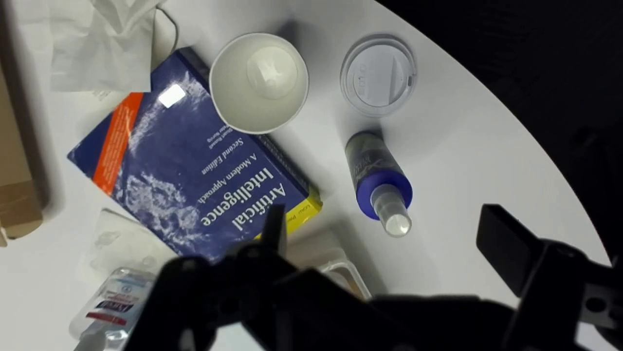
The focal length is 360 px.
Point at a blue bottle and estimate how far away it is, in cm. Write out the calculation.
Location: (383, 189)
Edge pixels: (357, 199), (402, 170)
Span in pixels = √((402 − 357)² + (199 − 170)²) = 54 px
Real span ≈ 4.5 cm
Distance = focal length × real span / span in pixels = 360 × 4.5 / 54 = 30.0 cm
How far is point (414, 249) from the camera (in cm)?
50.2
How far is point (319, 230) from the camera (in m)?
0.489
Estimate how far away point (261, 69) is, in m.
0.397
